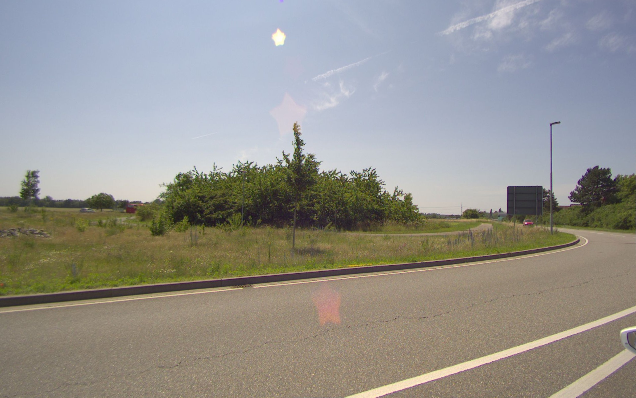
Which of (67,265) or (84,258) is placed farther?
(84,258)

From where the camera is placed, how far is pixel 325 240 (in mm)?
17763

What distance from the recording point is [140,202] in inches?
1823

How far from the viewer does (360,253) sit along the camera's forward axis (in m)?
11.9

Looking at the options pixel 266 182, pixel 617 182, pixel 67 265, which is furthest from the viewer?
pixel 617 182

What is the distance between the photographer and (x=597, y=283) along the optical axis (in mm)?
6834

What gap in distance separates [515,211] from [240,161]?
35733 mm

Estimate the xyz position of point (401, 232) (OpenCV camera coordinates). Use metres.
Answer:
(6.51, 2.43, 26.03)

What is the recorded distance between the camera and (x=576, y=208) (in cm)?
7320

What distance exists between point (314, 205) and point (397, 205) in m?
10.5

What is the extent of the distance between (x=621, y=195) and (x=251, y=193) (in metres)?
72.7

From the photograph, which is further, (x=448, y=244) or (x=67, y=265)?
(x=448, y=244)

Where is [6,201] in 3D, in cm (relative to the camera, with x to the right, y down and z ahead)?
(-4643, -4, 4821)

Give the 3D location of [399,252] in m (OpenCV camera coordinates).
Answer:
(2.79, 1.72, 11.48)

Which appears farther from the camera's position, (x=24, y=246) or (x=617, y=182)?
(x=617, y=182)

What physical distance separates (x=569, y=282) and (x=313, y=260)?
20.0 ft

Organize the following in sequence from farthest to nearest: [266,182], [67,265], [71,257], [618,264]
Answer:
[266,182] → [618,264] → [71,257] → [67,265]

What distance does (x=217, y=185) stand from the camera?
42800 millimetres

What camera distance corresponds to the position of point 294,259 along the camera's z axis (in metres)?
9.56

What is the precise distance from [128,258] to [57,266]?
2085 mm

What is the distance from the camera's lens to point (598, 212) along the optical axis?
62.9m

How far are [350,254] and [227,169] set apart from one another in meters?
34.2

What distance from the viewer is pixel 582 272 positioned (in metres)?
8.36
